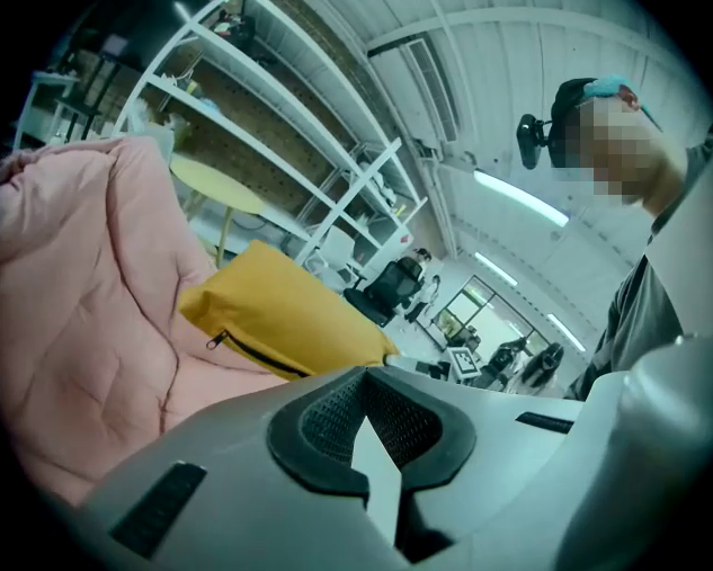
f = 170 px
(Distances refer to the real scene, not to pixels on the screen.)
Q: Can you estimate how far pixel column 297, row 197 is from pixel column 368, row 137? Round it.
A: Just about 4 ft.
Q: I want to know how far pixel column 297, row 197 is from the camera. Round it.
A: It's roughly 6 ft from the lens.
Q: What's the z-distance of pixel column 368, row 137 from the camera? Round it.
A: Approximately 5 ft.
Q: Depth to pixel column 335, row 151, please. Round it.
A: 4 ft from the camera.
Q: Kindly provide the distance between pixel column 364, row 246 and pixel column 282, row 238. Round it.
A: approx 4 ft
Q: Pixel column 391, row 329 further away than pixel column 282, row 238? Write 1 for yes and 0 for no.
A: 1
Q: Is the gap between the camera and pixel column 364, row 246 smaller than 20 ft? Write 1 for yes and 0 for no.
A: 1
